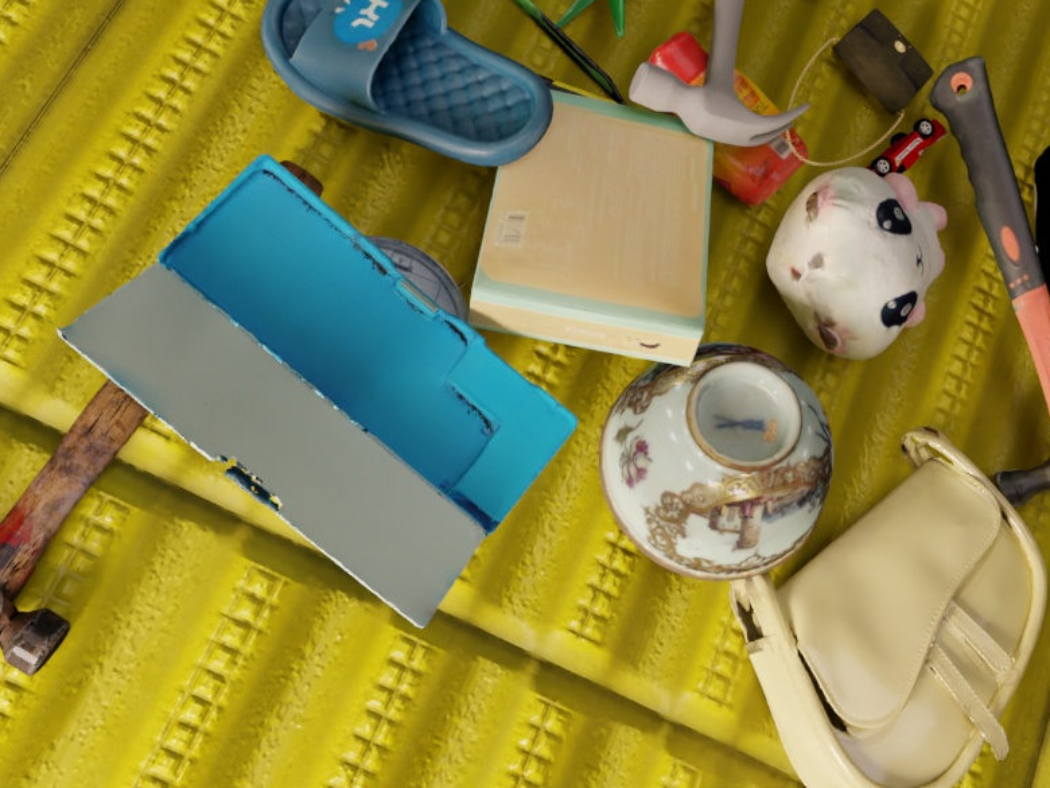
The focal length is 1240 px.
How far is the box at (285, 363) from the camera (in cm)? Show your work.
Edge pixels: (166, 247), (498, 526)
True span ≈ 24.4 cm
Apparent span = √((498 - 166)² + (526 - 247)²) = 434 px
Depth = focal length × true span / apparent span = 1240 × 24.4 / 434 = 69.7 cm
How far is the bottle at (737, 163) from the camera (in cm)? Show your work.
Edge pixels: (665, 40), (780, 188)
True span ≈ 13.7 cm
Apparent span = √((780 - 665)² + (188 - 40)²) = 187 px
Depth = focal length × true span / apparent span = 1240 × 13.7 / 187 = 90.8 cm
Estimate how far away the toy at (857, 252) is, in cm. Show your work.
Edge pixels: (856, 166), (856, 360)
True span ≈ 14.1 cm
Apparent span = 360 - 166 = 194 px
Depth = focal length × true span / apparent span = 1240 × 14.1 / 194 = 90.1 cm
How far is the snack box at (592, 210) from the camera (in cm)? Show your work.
Edge pixels: (627, 105), (580, 348)
True span ≈ 16.1 cm
Apparent span = √((627 - 580)² + (348 - 105)²) = 248 px
Depth = focal length × true span / apparent span = 1240 × 16.1 / 248 = 80.5 cm
